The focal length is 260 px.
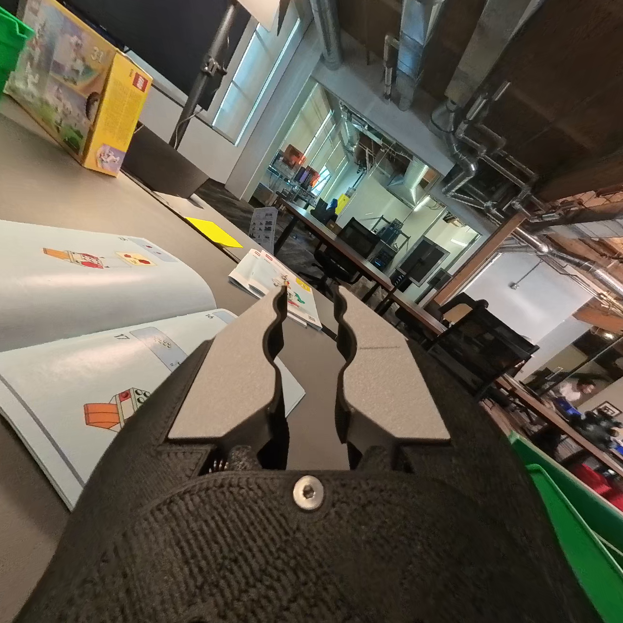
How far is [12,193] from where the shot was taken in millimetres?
222

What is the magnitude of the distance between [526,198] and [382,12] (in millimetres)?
3231

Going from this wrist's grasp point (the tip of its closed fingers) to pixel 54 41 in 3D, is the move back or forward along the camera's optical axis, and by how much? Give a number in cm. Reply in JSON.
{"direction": "forward", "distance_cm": 17.7}

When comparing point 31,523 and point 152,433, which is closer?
point 152,433

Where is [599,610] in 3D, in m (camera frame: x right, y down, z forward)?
(0.123, 0.127, 0.111)

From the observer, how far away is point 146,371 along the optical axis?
0.518 feet

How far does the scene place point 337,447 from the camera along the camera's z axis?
22.1cm

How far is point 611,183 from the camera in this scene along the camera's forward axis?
278.0 cm

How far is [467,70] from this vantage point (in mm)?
2790

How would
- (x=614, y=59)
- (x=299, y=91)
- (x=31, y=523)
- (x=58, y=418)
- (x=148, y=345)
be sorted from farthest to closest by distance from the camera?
1. (x=299, y=91)
2. (x=614, y=59)
3. (x=148, y=345)
4. (x=58, y=418)
5. (x=31, y=523)

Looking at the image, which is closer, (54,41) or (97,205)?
(97,205)

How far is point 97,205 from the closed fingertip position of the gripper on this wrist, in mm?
295

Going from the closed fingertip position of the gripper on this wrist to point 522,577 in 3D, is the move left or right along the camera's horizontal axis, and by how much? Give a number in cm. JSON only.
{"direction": "right", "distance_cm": 3.3}

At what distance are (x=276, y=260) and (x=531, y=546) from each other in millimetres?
500

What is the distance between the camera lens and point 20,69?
0.361 m

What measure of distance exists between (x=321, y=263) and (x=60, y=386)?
2884 mm

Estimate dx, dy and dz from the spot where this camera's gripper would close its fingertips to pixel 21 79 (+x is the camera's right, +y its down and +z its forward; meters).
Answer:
(-0.402, -0.307, 0.209)

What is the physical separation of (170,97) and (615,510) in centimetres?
445.4

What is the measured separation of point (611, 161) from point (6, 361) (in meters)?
4.562

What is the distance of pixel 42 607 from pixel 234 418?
0.039m

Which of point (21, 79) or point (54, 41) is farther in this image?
point (21, 79)

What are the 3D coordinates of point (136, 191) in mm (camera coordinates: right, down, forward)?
(-261, -179, 389)

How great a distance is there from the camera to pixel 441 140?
13.766ft

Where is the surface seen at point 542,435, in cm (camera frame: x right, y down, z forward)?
(364.8, 196.9, 413.6)

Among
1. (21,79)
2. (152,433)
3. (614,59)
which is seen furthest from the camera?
(614,59)

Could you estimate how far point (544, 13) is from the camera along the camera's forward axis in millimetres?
2427

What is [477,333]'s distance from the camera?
1.717 m
